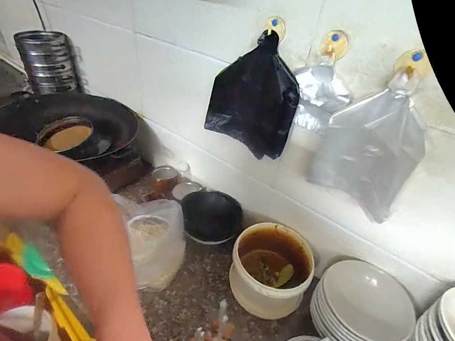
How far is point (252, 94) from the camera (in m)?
0.584
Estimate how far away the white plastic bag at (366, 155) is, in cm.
51.6
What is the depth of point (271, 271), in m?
0.661
